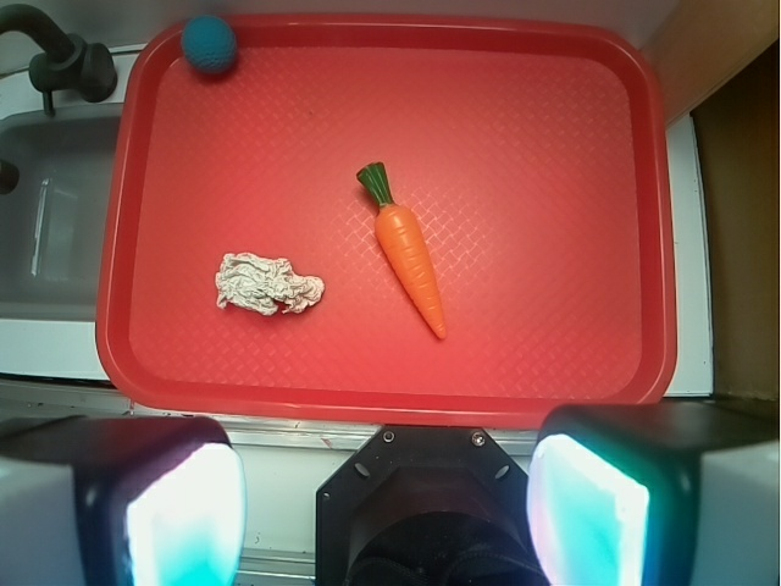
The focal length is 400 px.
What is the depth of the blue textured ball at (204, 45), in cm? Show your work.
True span: about 4.2 cm
Edge pixels: (182, 45), (237, 45)
Span in the image = 237 - 182 = 55 px
Distance = focal length * true span / span in the image = 400 * 4.2 / 55 = 30.5 cm
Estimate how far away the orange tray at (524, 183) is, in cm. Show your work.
True span: about 41.9 cm
Edge pixels: (110, 209), (671, 230)
Span in the image = sqrt((671 - 110)^2 + (230 - 209)^2) = 561 px
Distance = focal length * true span / span in the image = 400 * 41.9 / 561 = 29.9 cm
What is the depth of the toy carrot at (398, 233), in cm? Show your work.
True span: about 12.5 cm
Edge pixels: (365, 166), (444, 325)
Span in the image = sqrt((444 - 365)^2 + (325 - 166)^2) = 178 px
Distance = focal length * true span / span in the image = 400 * 12.5 / 178 = 28.1 cm
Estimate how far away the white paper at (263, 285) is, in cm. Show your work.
True span: about 7.5 cm
Edge pixels: (215, 277), (321, 295)
Span in the image = sqrt((321 - 215)^2 + (295 - 277)^2) = 108 px
Distance = focal length * true span / span in the image = 400 * 7.5 / 108 = 27.8 cm
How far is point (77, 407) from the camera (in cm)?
29.4
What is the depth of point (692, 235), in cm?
29.7
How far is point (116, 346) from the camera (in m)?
0.29
